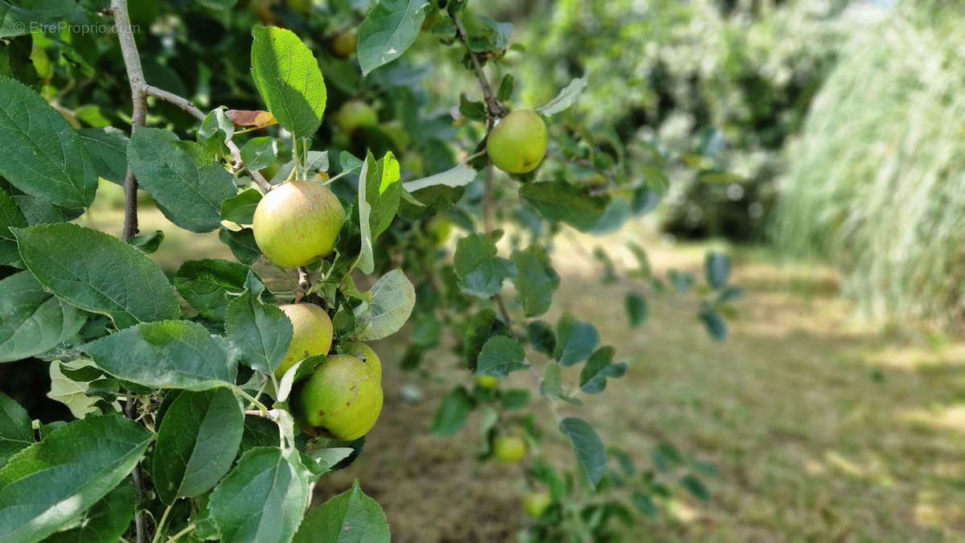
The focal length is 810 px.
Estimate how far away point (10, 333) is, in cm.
48.1
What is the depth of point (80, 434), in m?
0.466
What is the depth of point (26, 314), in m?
0.493
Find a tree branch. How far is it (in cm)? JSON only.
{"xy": [201, 117], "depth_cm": 56.3}
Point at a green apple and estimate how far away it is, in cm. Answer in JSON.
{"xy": [297, 224], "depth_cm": 49.9}
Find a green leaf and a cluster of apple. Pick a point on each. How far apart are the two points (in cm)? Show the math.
Green leaf: at (97, 273), depth ≈ 49.5 cm
Cluster of apple: at (346, 372), depth ≈ 50.4 cm
Gap in the image plane ≈ 16.2 cm
Depth gap = 50.4 - 49.5 = 0.9 cm
Straight-line distance = √(gap in the image plane² + depth gap²) = √(16.2² + 0.9²) = 16.2 cm
